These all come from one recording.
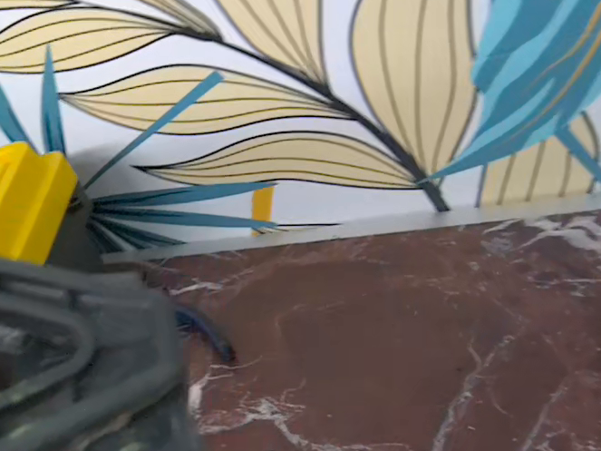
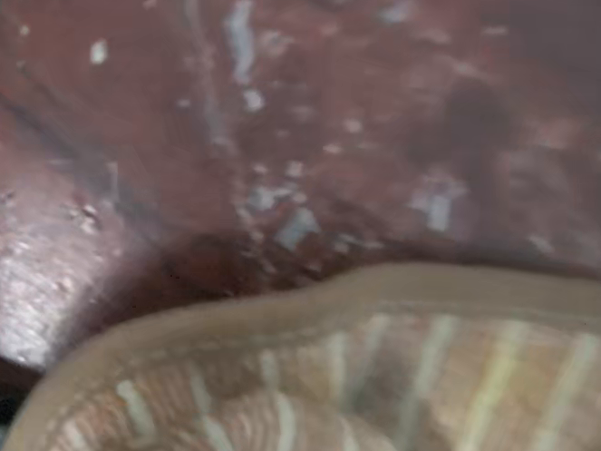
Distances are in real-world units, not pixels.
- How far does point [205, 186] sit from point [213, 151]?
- 0.006 metres
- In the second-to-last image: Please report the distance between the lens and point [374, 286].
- 0.515 metres
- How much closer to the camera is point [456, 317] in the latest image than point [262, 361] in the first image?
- 0.365 metres
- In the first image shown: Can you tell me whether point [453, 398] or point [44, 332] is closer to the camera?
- point [44, 332]
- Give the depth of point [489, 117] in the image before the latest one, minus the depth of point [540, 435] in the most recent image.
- 0.406 metres
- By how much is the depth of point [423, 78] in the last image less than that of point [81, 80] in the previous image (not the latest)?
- 0.434 metres
